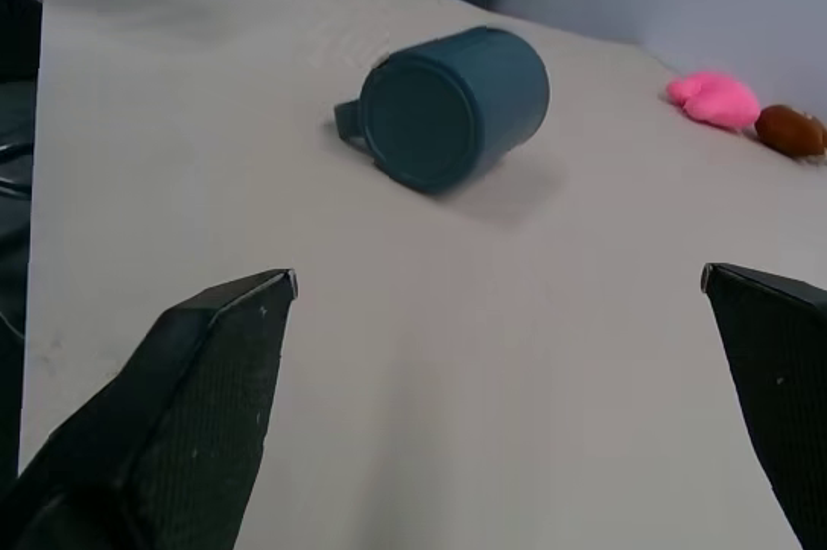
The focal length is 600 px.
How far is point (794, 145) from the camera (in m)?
0.696
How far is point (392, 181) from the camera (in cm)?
33.9
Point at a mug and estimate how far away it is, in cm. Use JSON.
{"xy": [447, 105], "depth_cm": 29.7}
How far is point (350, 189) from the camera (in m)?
0.317
